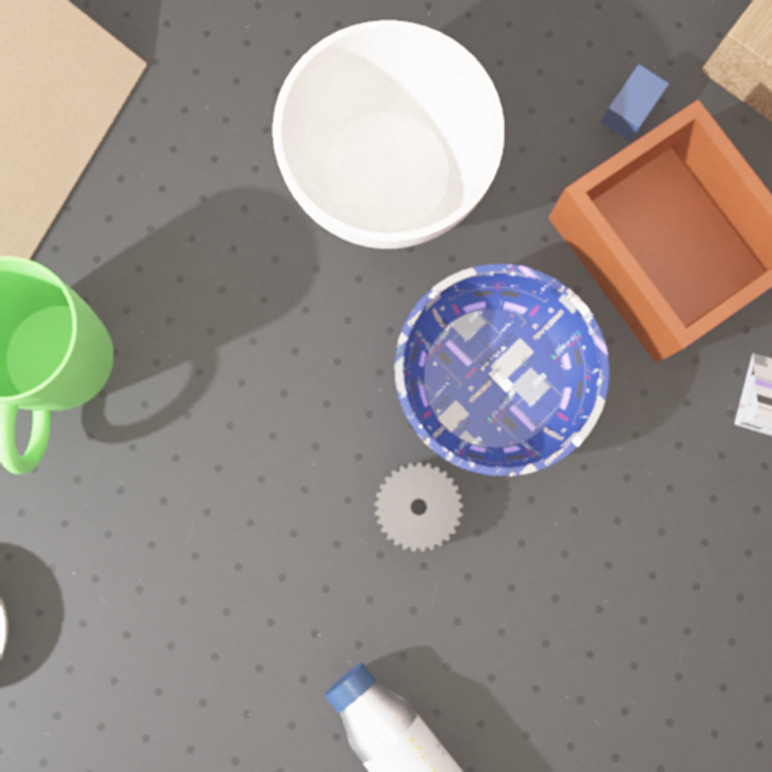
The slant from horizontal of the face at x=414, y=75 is 68°.
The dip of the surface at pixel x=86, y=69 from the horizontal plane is 41°.
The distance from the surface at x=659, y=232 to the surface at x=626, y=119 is 78 mm.
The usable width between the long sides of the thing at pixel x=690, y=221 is 86 mm.
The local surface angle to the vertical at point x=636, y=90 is 90°.
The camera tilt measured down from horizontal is 82°.
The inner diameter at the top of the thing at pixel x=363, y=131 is 130 mm.
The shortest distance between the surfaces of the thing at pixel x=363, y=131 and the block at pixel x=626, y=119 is 89 mm.
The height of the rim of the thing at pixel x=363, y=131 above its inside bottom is 69 mm.
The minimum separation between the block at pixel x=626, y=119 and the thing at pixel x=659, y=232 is 12 mm.
